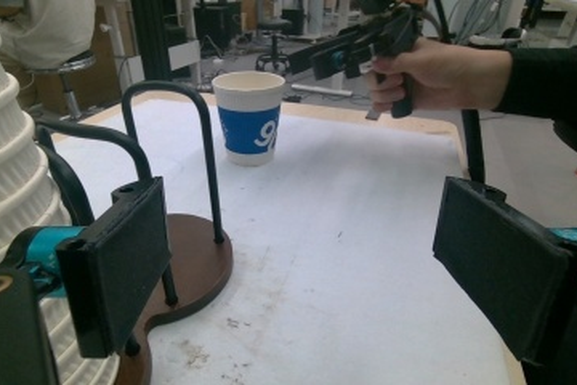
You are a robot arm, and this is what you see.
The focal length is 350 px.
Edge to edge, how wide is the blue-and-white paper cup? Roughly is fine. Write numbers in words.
Sixty-four millimetres
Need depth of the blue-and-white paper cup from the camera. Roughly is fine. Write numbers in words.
Three hundred seventy-two millimetres
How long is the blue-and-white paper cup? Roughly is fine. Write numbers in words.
One hundred eleven millimetres
